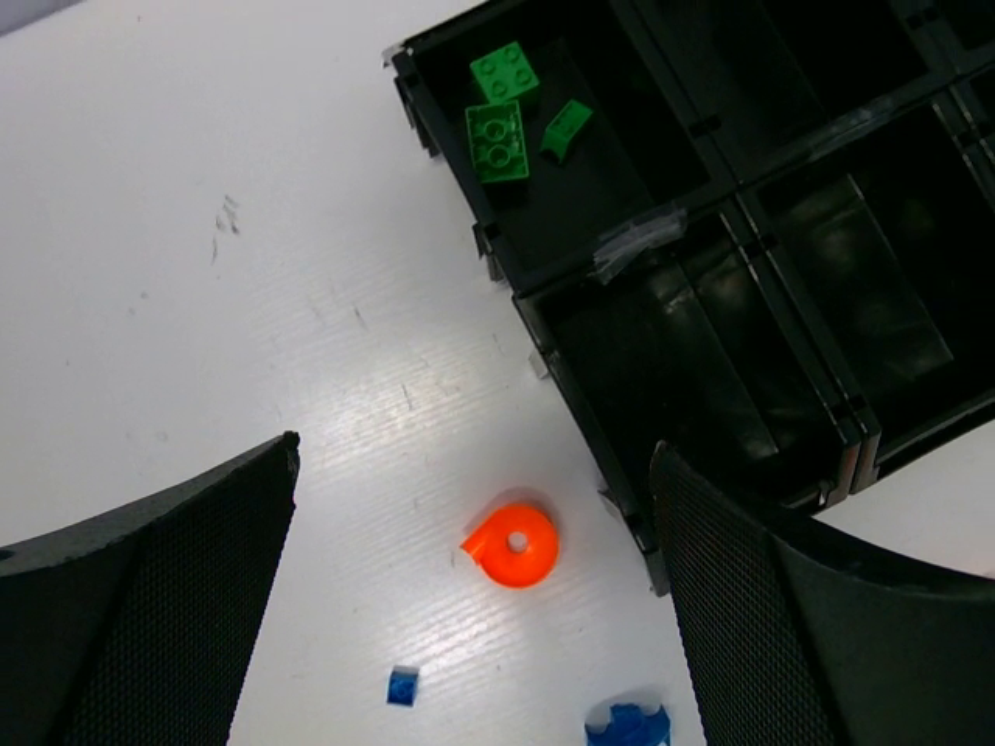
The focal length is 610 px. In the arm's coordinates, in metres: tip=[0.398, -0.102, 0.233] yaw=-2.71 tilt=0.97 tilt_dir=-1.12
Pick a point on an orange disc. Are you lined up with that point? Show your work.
Orange disc: at (516, 566)
Spot straight below the gripper: (498, 440)
Offset right in the picture ≈ 0.011 m
Offset up in the picture ≈ -0.073 m
Picture right, in the arm's axes = (cos(yaw), sin(yaw)) = (cos(-2.71), sin(-2.71)) = (-0.908, -0.418)
Picture up, in the arm's axes = (-sin(yaw), cos(yaw)) = (0.418, -0.908)
Move = offset right × picture right + offset up × picture up = 0.011 × (-0.908, -0.418) + (-0.073) × (0.418, -0.908) = (-0.041, 0.062) m
Target = tip + move = (0.398, -0.102) + (-0.041, 0.062) = (0.357, -0.040) m
Length of the move = √((-0.041)² + 0.062²) = 0.074 m
Lined up (within 0.02 m)? 0.074 ≥ 0.02, so no
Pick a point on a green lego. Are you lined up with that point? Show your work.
Green lego: at (506, 76)
Spot straight below the gripper: (498, 440)
Offset right in the picture ≈ 0.004 m
Offset up in the picture ≈ 0.216 m
Picture right, in the arm's axes = (cos(yaw), sin(yaw)) = (cos(-2.71), sin(-2.71)) = (-0.908, -0.418)
Picture up, in the arm's axes = (-sin(yaw), cos(yaw)) = (0.418, -0.908)
Move = offset right × picture right + offset up × picture up = 0.004 × (-0.908, -0.418) + 0.216 × (0.418, -0.908) = (0.087, -0.198) m
Target = tip + move = (0.398, -0.102) + (0.087, -0.198) = (0.485, -0.300) m
Length of the move = √(0.087² + (-0.198)²) = 0.216 m
Lined up (within 0.02 m)? 0.216 ≥ 0.02, so no
